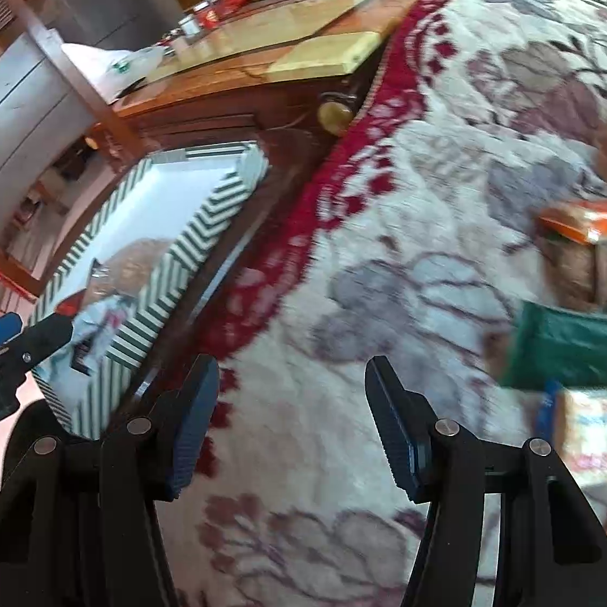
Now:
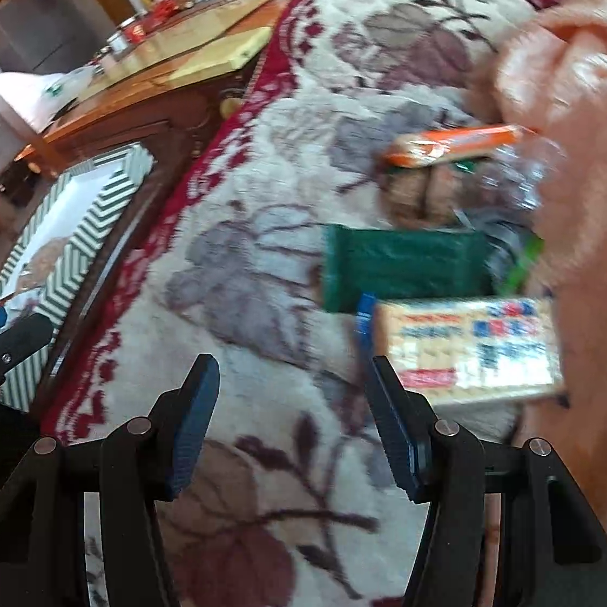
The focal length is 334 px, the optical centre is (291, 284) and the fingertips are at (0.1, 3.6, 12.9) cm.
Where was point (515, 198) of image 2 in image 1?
out of view
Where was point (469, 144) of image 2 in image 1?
out of view
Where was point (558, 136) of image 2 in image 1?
out of view
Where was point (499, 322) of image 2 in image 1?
out of view
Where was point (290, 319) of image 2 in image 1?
[471, 395]
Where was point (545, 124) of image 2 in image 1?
out of view
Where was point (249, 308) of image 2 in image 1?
[425, 376]
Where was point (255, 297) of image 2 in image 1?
[430, 363]
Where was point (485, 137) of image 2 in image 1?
out of view
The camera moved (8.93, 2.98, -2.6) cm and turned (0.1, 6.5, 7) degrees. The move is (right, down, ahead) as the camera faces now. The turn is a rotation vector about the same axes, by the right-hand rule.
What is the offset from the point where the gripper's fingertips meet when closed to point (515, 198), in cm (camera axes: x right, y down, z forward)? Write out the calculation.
In image 1: out of view, so can't triangulate
Estimated depth ≈ 15.7 cm
Right of the camera ≈ 13.0 cm
Down from the camera ≈ -5.0 cm
From the fingertips = (right, down, depth) - fingertips = (13.0, -5.0, 15.7) - (0.1, 3.6, 12.9) = (12.9, -8.6, 2.8) cm
Would closing now pinch that exact spot? no
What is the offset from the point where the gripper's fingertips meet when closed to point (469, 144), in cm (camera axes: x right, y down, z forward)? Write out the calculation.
In image 1: out of view, so can't triangulate
Estimated depth ≈ 19.1 cm
Right of the camera ≈ 12.3 cm
Down from the camera ≈ -9.7 cm
From the fingertips = (right, down, depth) - fingertips = (12.3, -9.7, 19.1) - (0.1, 3.6, 12.9) = (12.2, -13.3, 6.2) cm
Would closing now pinch that exact spot? no
